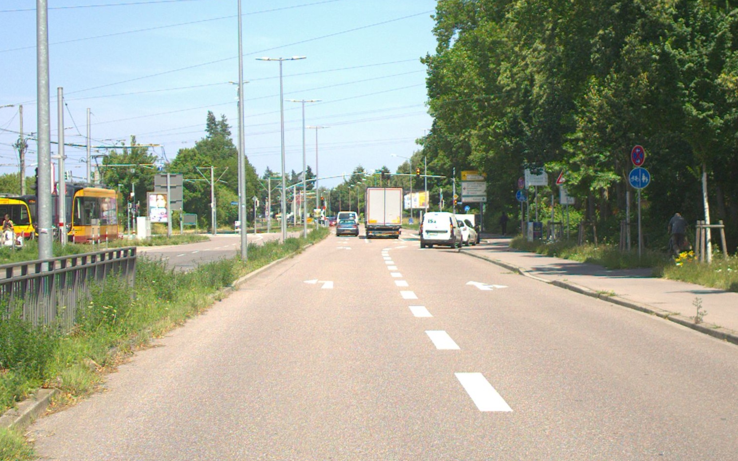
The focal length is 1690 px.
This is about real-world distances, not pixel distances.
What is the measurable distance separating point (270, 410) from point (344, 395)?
4.07 ft

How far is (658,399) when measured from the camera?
14.1 metres

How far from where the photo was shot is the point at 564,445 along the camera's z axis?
11344 millimetres

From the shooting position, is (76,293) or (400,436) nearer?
(400,436)

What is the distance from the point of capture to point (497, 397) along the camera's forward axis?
46.1ft

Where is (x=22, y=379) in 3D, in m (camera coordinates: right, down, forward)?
(-2.55, 1.08, 12.43)

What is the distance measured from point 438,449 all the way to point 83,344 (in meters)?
5.95

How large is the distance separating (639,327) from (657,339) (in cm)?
189

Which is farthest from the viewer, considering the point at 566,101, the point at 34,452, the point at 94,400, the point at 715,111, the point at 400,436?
the point at 566,101

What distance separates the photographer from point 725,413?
13.1 meters

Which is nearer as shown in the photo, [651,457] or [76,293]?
[651,457]

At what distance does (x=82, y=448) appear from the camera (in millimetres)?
10937

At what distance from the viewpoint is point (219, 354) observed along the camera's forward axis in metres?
18.1

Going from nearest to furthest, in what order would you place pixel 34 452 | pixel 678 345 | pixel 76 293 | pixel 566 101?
pixel 34 452, pixel 76 293, pixel 678 345, pixel 566 101

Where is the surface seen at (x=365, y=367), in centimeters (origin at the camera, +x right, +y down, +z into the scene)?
(-4, 134, 1669)

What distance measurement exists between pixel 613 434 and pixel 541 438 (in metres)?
0.61

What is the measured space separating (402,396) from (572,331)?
26.0 ft

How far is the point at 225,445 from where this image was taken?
439 inches

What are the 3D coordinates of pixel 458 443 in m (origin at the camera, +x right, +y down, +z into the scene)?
(0.60, 1.42, 11.32)

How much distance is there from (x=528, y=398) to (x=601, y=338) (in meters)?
6.87

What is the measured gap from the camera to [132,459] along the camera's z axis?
10.5 metres

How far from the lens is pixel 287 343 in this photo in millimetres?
19681

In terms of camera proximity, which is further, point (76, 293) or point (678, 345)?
point (678, 345)
